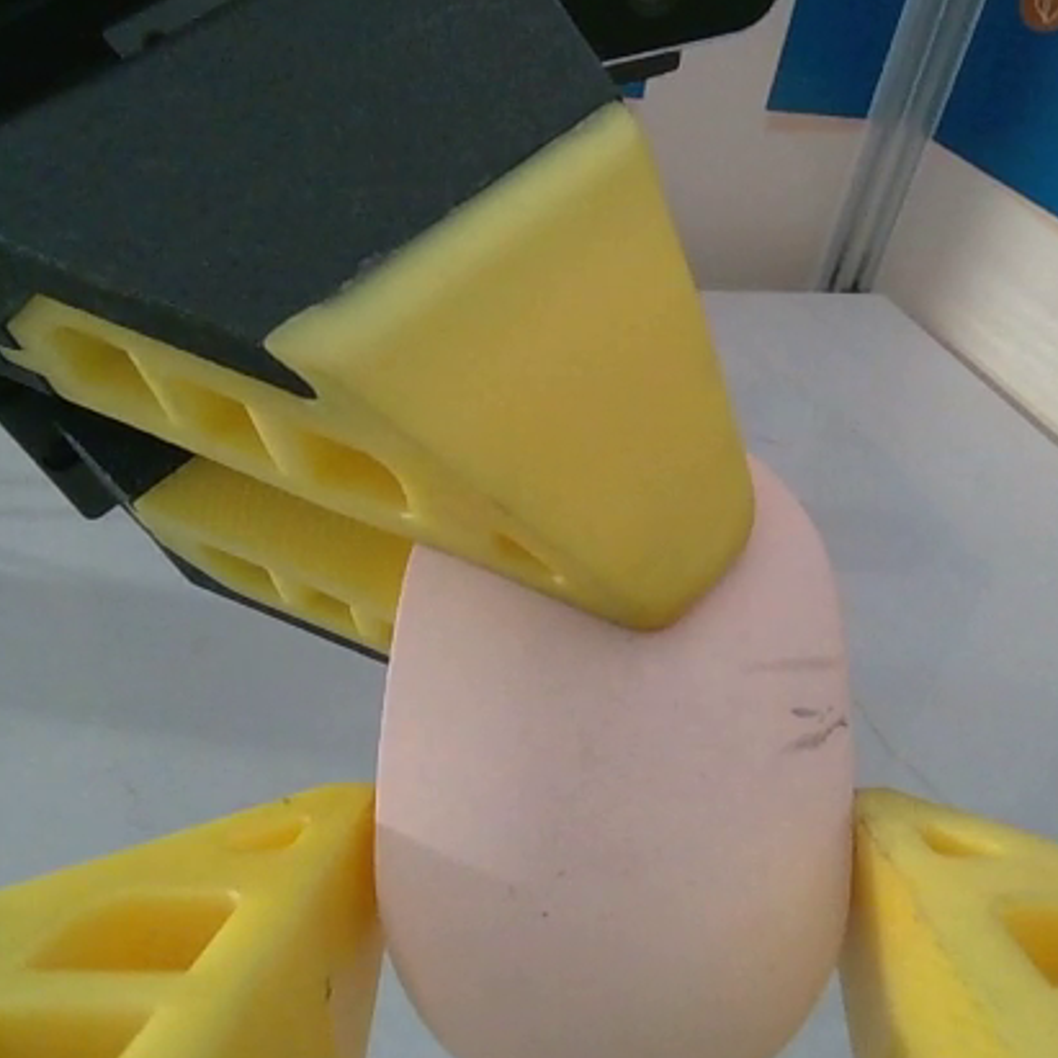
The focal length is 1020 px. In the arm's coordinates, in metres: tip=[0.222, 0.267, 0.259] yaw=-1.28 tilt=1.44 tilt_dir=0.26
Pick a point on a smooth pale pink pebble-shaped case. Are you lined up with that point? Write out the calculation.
Smooth pale pink pebble-shaped case: at (616, 755)
Spot straight below the gripper: (611, 835)
Gap right in the image ≈ -0.004 m
Gap up in the image ≈ -0.006 m (as if seen from straight overhead; perspective puts the point's pixel above the landing spot)
Image right, in the arm's axes = (cos(yaw), sin(yaw)) = (cos(-1.28), sin(-1.28)) = (0.287, -0.958)
Image up, in the arm's axes = (-sin(yaw), cos(yaw)) = (0.958, 0.287)
Move = gap right * image right + gap up * image up = -0.004 * (0.287, -0.958) + (-0.006) * (0.958, 0.287) = (-0.007, 0.002) m
Target = tip + move = (0.222, 0.267) + (-0.007, 0.002) = (0.215, 0.269) m
Distance to move = sqrt((-0.007)^2 + 0.002^2) = 0.007 m
Lined up (within 0.02 m)? 0.007 < 0.02, so yes
